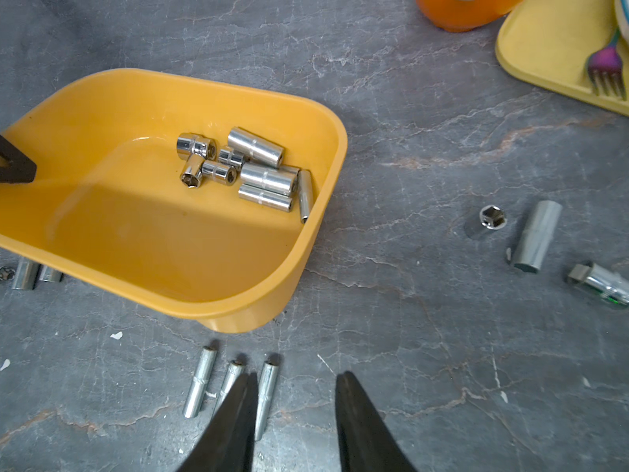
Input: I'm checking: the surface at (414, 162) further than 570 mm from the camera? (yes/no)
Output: No.
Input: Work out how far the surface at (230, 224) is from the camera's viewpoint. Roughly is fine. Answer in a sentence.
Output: Along the camera's viewing axis, the surface at (230, 224) is 22 cm out.
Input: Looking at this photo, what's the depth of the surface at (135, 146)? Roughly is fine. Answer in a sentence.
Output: The camera sees the surface at (135, 146) at a depth of 25 cm.
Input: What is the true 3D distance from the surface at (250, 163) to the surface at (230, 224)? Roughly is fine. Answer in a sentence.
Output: The direct distance between the surface at (250, 163) and the surface at (230, 224) works out to 5 cm.
